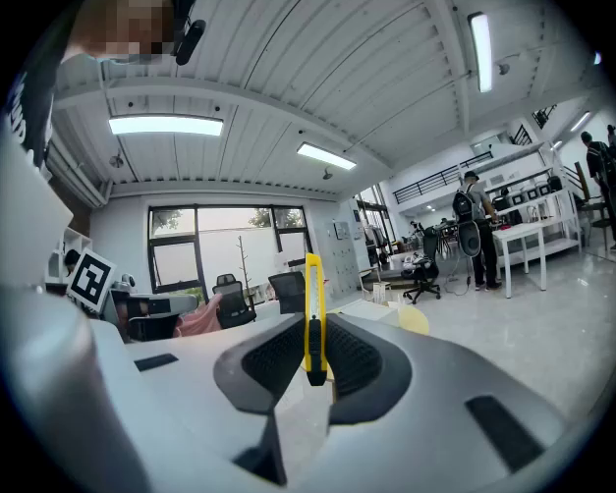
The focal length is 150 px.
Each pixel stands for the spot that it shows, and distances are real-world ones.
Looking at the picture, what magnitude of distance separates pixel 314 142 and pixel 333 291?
10.470 feet

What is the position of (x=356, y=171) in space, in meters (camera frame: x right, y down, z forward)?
(1.169, -1.837, 3.285)

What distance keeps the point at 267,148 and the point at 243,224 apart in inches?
68.30

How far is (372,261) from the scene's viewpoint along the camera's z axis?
4.667 meters

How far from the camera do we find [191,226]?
2.533m

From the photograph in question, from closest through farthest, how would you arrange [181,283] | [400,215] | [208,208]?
[181,283] < [208,208] < [400,215]

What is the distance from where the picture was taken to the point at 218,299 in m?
1.805

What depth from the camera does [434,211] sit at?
3843 millimetres

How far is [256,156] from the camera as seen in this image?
2206mm

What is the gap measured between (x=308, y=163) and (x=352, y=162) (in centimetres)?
88.1

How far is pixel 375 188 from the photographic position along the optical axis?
480.9 cm

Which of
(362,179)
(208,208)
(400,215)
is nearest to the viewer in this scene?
(208,208)

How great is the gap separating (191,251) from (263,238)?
5.155 feet

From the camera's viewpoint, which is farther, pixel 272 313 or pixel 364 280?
pixel 364 280

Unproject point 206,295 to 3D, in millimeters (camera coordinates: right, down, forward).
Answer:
(-1920, 928, 2460)

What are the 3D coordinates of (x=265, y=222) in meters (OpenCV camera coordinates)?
(-1.021, -0.579, 3.491)

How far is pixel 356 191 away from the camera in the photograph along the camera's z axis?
3940mm

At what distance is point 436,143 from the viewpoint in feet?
6.933

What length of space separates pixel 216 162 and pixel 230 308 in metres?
2.510

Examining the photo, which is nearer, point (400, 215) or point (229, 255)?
point (229, 255)

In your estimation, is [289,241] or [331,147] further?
[289,241]

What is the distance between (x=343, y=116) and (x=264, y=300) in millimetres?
3688

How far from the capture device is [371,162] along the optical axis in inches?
116.32
